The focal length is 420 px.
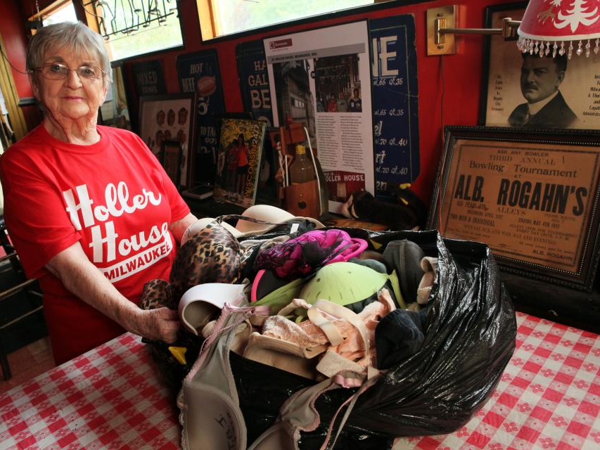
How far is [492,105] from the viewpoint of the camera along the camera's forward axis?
1.67m

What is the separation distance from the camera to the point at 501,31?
1.44m

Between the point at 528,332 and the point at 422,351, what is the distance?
1.85 feet

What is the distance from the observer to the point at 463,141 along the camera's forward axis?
1734 mm

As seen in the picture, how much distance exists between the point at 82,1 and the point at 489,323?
4756 millimetres

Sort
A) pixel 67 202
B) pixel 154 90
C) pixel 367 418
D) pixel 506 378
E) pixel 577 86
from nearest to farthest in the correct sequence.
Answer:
pixel 367 418, pixel 506 378, pixel 67 202, pixel 577 86, pixel 154 90

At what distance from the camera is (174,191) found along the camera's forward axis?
4.96 feet

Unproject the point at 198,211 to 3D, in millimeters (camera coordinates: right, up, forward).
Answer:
(-721, 92, 2981)

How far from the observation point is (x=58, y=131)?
1.28 metres

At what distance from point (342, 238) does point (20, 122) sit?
5.47 metres

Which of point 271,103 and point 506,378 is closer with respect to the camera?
point 506,378

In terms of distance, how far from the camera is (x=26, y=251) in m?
1.15

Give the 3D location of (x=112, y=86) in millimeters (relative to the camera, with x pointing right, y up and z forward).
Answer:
(-1766, 1310, 3960)

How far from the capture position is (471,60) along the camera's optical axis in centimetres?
169

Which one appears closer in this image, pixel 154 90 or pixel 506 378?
pixel 506 378

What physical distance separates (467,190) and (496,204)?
5.1 inches

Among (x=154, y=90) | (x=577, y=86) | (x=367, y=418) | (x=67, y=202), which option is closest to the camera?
(x=367, y=418)

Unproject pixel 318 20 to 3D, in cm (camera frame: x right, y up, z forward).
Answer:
(10, 104, 218)

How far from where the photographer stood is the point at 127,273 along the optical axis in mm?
1328

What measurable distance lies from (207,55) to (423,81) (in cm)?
172

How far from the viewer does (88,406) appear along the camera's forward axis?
3.18 feet

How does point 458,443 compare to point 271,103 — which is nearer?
point 458,443

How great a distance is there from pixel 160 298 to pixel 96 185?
1.50ft
